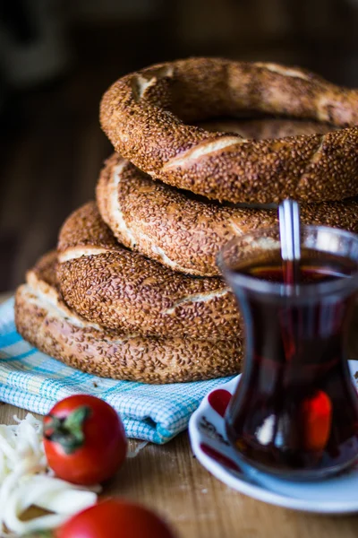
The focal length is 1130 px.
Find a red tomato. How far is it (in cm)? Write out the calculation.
Pixel: (84, 439)
Endpoints: (70, 396), (98, 481)
Span in pixels = sqrt((98 - 70)^2 + (481 - 396)^2) = 89 px
Actual span: about 3.3 cm
Distance = focal length * actual span / span in pixels = 1130 * 3.3 / 89 = 41.9 cm
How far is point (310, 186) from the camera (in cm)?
47.3
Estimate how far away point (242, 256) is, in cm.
41.2
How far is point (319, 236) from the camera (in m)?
0.413
